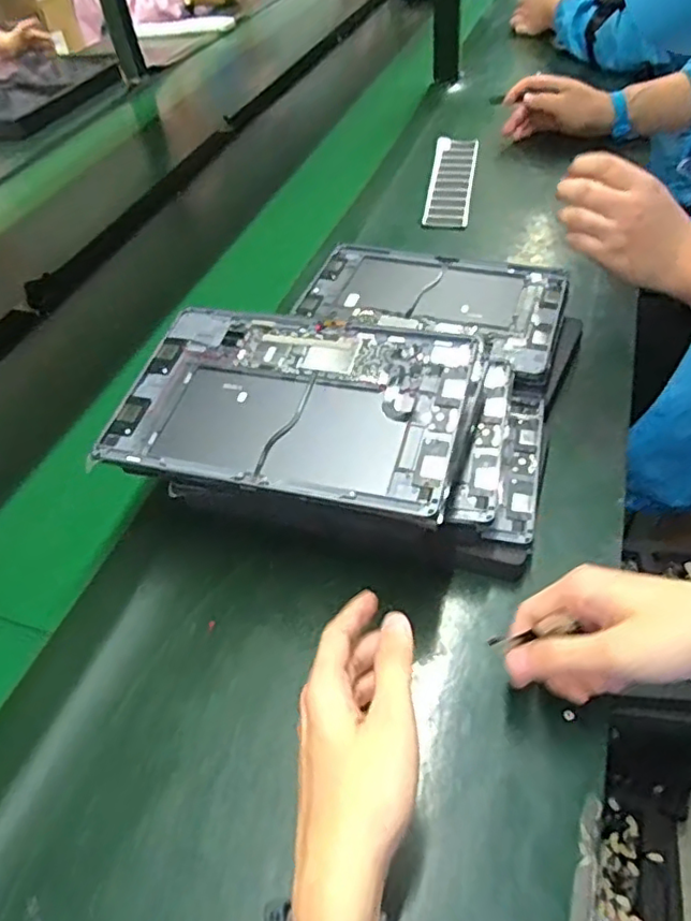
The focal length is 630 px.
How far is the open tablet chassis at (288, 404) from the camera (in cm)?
47.5
